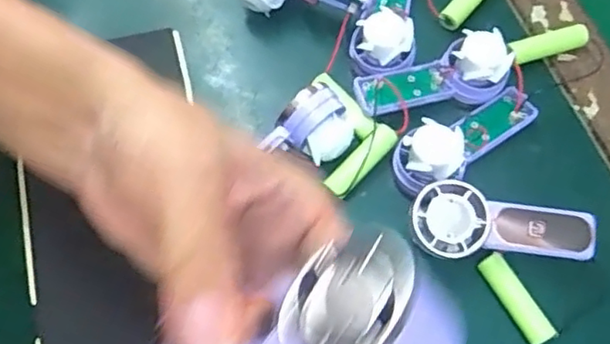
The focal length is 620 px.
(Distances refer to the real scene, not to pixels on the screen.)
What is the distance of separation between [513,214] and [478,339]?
0.068 metres

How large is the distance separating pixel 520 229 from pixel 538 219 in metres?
0.011

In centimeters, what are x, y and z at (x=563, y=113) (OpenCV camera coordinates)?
(15.8, -3.6, 37.5)

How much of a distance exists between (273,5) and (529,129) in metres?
0.179

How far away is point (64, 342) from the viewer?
1.085 feet

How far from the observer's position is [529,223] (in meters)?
0.315

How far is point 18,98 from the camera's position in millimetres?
279

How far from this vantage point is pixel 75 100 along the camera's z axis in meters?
0.263

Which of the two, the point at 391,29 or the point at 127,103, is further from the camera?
the point at 391,29

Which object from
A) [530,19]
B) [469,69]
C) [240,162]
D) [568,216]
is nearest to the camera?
[240,162]

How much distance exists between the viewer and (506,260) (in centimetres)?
33.0

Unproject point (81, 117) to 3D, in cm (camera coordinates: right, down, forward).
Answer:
(-9.2, -2.3, 25.8)

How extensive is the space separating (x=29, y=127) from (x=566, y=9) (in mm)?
335

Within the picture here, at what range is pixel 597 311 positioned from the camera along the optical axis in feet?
1.060

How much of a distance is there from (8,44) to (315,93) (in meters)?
0.156

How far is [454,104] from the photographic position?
37.7 cm

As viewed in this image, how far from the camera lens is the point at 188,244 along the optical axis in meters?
0.198

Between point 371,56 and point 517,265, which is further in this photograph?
point 371,56

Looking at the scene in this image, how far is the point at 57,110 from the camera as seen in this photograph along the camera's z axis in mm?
267

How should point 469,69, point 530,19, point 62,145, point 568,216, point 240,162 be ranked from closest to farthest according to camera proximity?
point 240,162 → point 62,145 → point 568,216 → point 469,69 → point 530,19

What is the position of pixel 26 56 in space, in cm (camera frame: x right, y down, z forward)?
(-12.6, -5.2, 28.2)

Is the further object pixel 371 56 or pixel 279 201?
pixel 371 56
